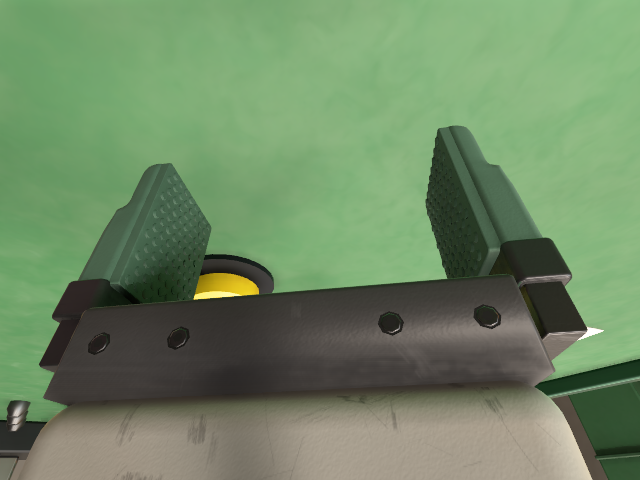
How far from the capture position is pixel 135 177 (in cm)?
32.3

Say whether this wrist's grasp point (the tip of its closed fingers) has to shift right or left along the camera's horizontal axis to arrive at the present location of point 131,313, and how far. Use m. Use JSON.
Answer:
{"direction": "left", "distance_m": 0.037}

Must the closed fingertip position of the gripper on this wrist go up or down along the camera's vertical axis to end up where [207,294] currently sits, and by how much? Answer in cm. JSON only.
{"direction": "down", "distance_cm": 9.3}

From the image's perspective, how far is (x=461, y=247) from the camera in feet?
0.311

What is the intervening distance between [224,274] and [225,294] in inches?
1.13

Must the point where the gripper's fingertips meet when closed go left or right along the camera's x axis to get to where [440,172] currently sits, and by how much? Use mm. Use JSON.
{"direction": "right", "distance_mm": 46}

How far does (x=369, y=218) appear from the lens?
1.284 ft

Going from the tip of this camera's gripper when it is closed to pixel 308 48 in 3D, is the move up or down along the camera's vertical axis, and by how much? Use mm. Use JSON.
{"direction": "up", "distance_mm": 118}

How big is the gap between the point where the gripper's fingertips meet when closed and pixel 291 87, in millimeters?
165

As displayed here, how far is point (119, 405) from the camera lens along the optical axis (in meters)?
0.062

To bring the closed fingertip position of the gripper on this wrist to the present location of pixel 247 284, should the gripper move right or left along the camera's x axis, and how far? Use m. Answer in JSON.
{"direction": "left", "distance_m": 0.096}

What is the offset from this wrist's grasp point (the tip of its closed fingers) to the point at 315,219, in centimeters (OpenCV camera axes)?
(0.0, -0.3, 25.8)

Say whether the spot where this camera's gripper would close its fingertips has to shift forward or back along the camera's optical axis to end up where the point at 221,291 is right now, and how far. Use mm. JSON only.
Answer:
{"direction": "forward", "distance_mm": 295}

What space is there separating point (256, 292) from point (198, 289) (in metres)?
0.080

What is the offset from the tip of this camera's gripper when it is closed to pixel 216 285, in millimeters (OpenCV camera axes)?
(-132, 82, 299)

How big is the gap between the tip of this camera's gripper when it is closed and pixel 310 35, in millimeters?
159

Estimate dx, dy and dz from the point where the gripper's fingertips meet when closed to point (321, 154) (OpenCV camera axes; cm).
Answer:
(0.6, -6.0, 18.3)

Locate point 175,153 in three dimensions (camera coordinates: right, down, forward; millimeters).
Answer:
(-135, -81, 303)

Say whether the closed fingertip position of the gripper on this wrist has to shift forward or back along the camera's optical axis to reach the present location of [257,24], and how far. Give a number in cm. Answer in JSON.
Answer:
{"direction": "forward", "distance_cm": 9.4}
